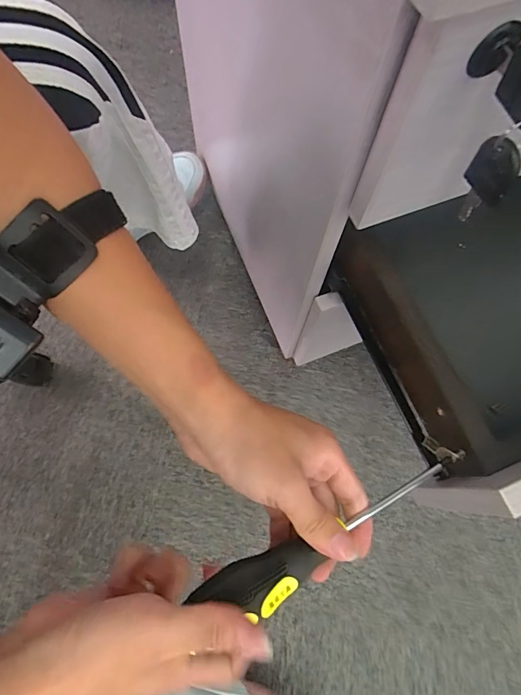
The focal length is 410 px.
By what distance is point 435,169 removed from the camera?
0.24m

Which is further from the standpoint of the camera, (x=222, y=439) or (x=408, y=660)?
(x=408, y=660)

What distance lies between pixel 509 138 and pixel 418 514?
1.760 ft

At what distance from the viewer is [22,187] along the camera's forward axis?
0.593ft

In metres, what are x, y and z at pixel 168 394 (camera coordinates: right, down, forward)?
(-0.052, 0.026, 0.231)

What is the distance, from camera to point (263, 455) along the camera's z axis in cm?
22.7

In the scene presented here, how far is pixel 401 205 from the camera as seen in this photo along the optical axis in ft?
0.88

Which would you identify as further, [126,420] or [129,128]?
[126,420]

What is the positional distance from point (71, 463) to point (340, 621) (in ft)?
1.40

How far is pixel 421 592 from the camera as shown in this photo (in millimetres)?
550

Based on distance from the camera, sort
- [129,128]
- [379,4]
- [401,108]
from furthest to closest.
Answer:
[129,128] → [401,108] → [379,4]

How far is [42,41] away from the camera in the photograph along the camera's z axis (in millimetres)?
228

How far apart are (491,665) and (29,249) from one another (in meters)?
0.69

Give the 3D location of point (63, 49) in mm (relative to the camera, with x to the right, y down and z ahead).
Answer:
(-115, -173, 238)

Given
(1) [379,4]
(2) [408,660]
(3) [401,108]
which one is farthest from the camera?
(2) [408,660]

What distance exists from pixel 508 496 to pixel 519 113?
0.630ft

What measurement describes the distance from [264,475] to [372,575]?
0.45 metres

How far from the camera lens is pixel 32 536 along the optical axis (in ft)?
1.81

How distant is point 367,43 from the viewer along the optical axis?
189mm

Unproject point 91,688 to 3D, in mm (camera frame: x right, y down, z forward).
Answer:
(-78, 158, 189)

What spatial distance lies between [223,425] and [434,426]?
179 millimetres

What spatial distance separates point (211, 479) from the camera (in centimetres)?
58.9

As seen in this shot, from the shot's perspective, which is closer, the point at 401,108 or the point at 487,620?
the point at 401,108
